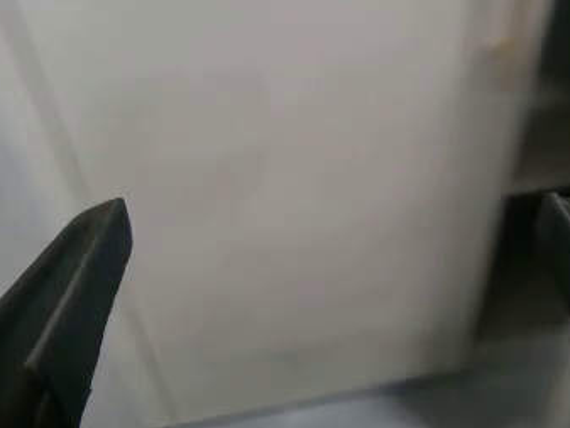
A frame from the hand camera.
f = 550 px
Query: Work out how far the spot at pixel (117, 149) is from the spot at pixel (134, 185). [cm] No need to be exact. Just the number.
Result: 4
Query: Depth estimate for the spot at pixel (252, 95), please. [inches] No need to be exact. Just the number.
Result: 17
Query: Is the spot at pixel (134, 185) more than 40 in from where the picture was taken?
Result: No
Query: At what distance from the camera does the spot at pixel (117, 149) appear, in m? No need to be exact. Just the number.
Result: 0.43
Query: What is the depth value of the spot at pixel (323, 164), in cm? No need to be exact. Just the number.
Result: 48
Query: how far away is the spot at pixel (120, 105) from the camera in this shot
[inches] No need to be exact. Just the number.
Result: 16
